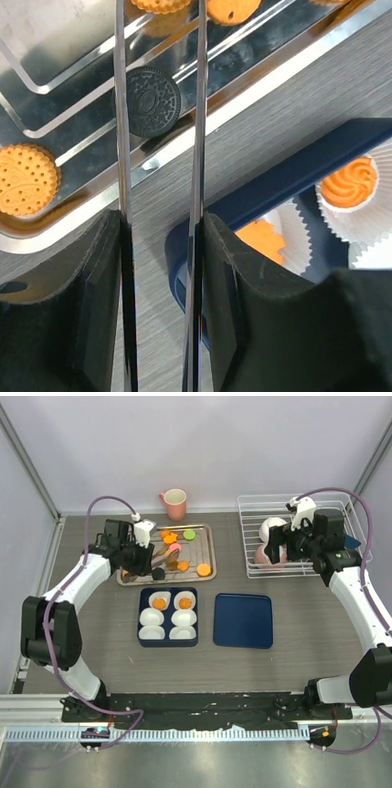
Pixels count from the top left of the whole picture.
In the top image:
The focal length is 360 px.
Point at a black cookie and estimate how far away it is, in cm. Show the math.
Pixel: (153, 102)
Opposite edges: (153, 67), (153, 137)
Size in the image = 137 - 67 = 70 px
Actual size ~ 4.5 cm
Depth = focal length * actual size / size in the image = 360 * 4.5 / 70 = 23.1 cm
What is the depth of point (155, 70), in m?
0.229
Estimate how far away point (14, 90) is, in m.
0.238
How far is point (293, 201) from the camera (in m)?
0.260
